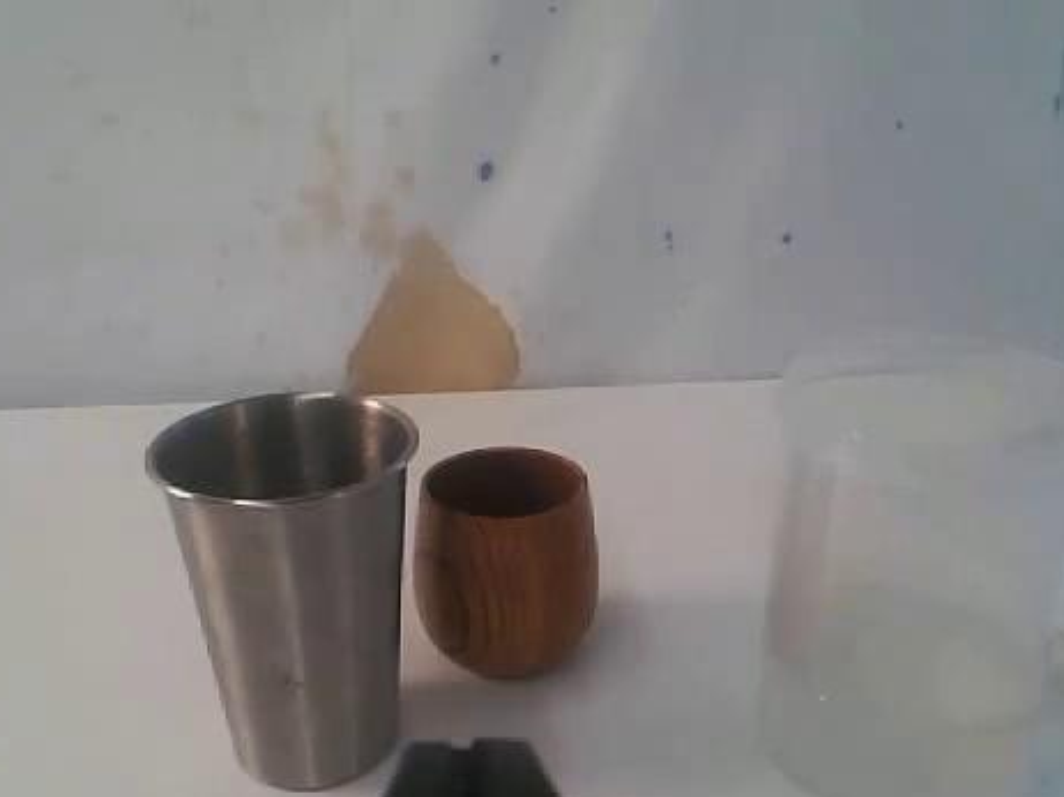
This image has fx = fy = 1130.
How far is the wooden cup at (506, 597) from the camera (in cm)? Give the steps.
Real size ≈ 9.4 cm
Endpoints: (506, 448), (506, 678)
Apparent size = 678 - 448 = 230 px
Distance = focal length * real size / apparent size = 1130 * 9.4 / 230 = 46.2 cm
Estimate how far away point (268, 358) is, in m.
0.748
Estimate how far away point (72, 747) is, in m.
0.433
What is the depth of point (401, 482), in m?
0.363
